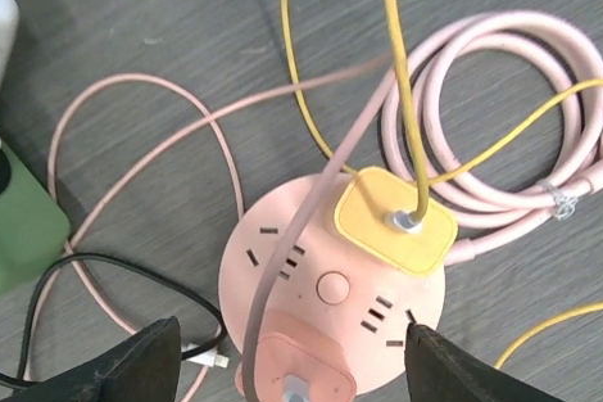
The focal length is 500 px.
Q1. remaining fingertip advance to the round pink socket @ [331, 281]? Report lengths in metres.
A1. 0.055 metres

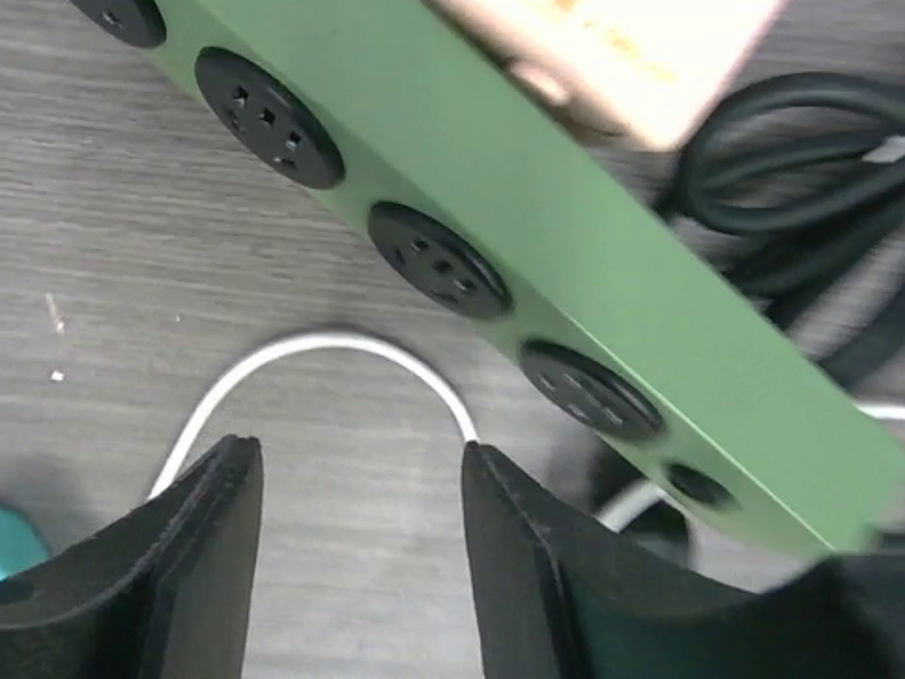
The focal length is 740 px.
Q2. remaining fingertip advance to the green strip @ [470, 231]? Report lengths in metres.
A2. 0.022 metres

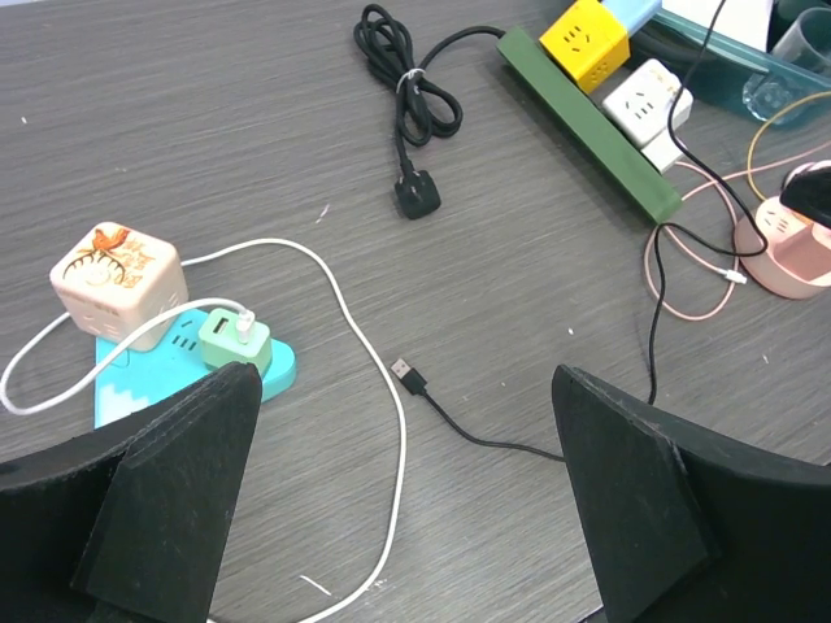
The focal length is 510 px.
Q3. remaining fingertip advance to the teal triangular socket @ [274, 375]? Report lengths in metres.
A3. 0.114 metres

